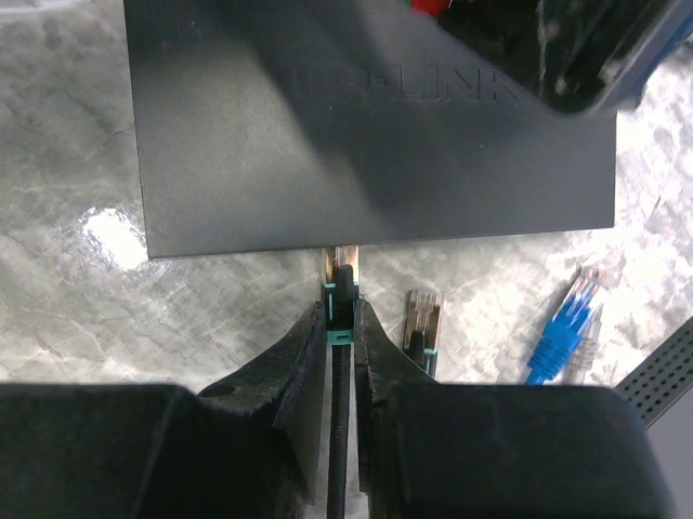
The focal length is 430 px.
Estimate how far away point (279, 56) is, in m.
0.12
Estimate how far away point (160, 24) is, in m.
0.12
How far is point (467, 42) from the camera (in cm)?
7.0
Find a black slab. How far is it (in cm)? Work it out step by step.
Position in the image: (301, 123)
Endpoints: (137, 129), (534, 103)
Apparent size = √((534 − 137)² + (129 − 103)²) = 398 px
Physical size ≈ 12.2 cm
Depth = focal length × physical size ÷ apparent size = 430 × 12.2 ÷ 398 = 13.2 cm
